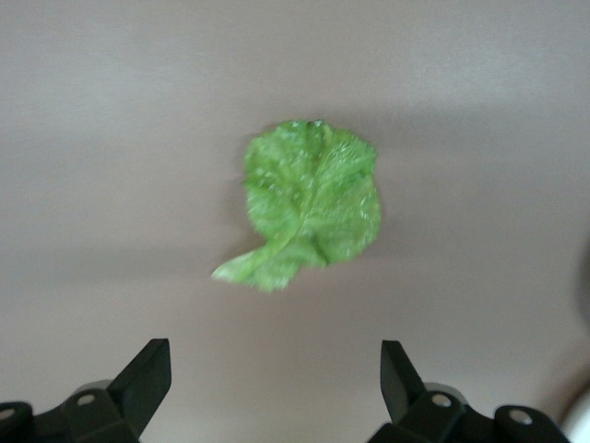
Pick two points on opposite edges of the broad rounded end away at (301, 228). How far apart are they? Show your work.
Physical span: about 14.5 cm
Endpoints: (286, 285), (329, 125)
Apparent span = sqrt((329 - 286)^2 + (285 - 125)^2) = 166 px
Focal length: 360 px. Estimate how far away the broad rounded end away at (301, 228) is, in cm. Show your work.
Depth = focal length * physical span / apparent span = 360 * 14.5 / 166 = 31.4 cm
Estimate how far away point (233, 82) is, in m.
0.275
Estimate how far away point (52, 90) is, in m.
0.265
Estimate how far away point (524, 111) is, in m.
0.302
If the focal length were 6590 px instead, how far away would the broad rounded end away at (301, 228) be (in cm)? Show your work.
Depth = focal length * physical span / apparent span = 6590 * 14.5 / 166 = 575.6 cm
